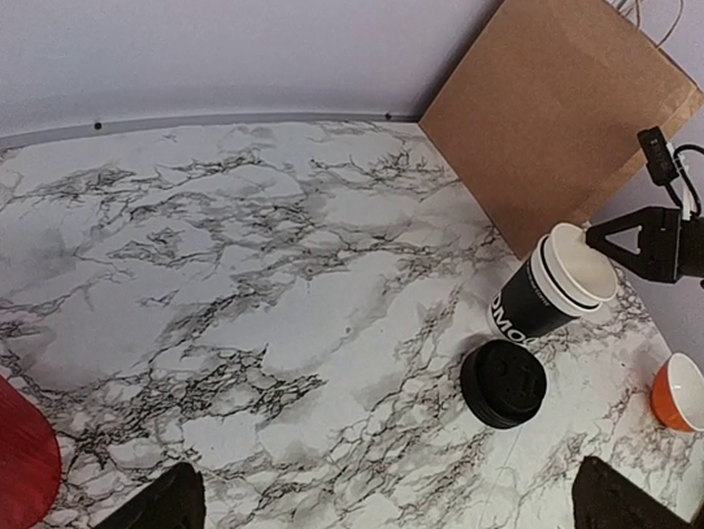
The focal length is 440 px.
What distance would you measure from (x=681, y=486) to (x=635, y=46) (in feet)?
1.83

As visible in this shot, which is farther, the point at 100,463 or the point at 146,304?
the point at 146,304

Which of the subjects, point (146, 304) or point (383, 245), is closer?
point (146, 304)

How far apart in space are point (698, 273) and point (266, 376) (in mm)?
385

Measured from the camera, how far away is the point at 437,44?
55.4 centimetres

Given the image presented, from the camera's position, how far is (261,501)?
0.29 m

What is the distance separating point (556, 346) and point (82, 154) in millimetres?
577

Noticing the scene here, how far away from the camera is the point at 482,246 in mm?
531

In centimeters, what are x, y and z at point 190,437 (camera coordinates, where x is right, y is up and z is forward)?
(-12.2, -12.7, 29.5)

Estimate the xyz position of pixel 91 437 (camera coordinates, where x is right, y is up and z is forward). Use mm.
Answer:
(-191, -125, 266)

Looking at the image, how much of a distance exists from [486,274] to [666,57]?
32.8cm

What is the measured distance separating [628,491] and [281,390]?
30.2cm

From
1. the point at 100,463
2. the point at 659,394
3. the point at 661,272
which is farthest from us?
the point at 659,394

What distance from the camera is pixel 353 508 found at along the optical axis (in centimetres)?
30.5

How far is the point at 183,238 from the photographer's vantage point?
388 millimetres

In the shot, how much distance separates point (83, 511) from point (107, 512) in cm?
1.7

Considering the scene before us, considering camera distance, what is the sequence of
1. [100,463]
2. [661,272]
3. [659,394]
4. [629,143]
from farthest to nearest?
[659,394], [629,143], [661,272], [100,463]

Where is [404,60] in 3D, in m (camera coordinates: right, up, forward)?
(0.070, 0.284, 0.563)

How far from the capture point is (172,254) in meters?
0.37

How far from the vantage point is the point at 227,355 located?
342 millimetres

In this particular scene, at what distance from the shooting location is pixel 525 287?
398 millimetres

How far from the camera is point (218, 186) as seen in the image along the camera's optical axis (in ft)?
1.43

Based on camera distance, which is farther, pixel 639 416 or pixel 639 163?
pixel 639 416
